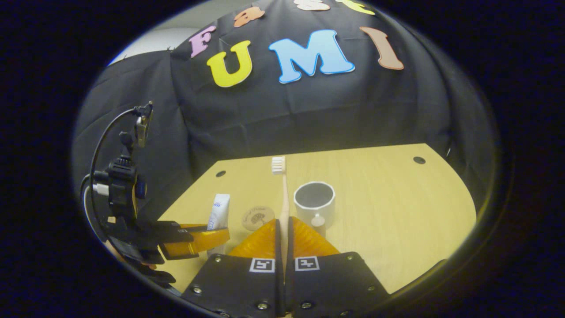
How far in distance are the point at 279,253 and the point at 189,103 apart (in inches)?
43.53

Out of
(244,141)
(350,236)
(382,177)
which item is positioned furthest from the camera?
(244,141)

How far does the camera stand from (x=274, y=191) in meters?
0.426

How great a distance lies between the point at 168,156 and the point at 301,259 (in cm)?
121.9

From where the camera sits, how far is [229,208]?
0.384 m

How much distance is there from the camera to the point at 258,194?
0.426 m

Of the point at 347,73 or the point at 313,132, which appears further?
the point at 313,132

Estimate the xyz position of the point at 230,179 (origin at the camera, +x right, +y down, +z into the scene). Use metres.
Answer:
(-0.212, 0.077, 0.539)

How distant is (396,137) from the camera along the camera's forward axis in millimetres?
488

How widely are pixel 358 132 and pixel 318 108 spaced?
0.701ft

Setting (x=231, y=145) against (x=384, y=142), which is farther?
(x=231, y=145)

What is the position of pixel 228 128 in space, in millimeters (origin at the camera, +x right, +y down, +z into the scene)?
(-335, -237, 795)

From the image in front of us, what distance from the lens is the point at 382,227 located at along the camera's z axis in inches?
8.41

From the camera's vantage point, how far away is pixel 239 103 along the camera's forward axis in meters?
0.676

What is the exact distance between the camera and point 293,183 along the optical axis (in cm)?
44.4

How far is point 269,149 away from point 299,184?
40.7 cm

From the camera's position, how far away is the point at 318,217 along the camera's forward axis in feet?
0.642

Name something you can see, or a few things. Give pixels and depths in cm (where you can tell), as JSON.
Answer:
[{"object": "cabled mount", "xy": [119, 185]}, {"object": "cup", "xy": [314, 203], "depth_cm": 28.4}, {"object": "pale toothbrush", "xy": [285, 213], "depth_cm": 15.3}]
